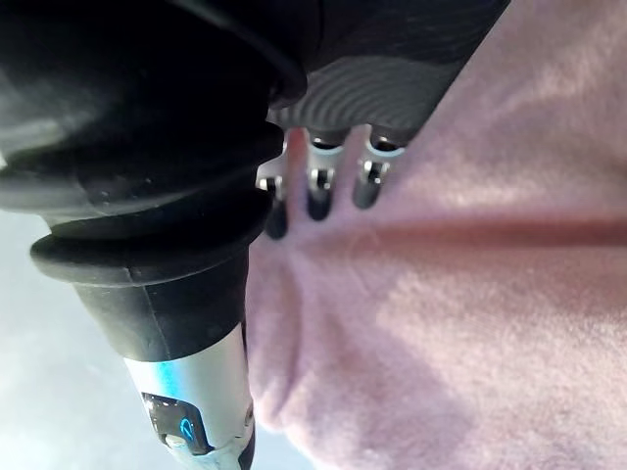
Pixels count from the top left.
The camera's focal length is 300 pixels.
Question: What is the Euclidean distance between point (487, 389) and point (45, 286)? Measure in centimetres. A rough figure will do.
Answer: 40 centimetres

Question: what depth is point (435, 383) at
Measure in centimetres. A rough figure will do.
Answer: 17 centimetres

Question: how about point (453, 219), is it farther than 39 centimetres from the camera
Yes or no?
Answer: No

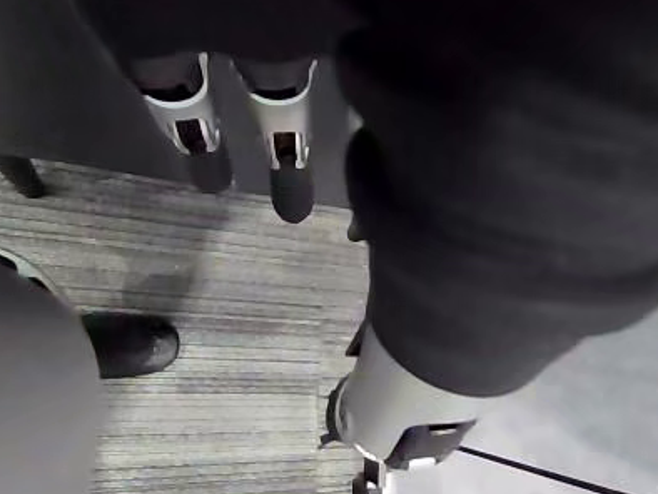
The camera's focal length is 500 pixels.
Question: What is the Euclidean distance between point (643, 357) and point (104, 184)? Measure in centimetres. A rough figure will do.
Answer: 57 centimetres

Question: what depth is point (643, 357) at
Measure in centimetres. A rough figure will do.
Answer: 35 centimetres

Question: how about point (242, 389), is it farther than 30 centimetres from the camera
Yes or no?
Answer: Yes

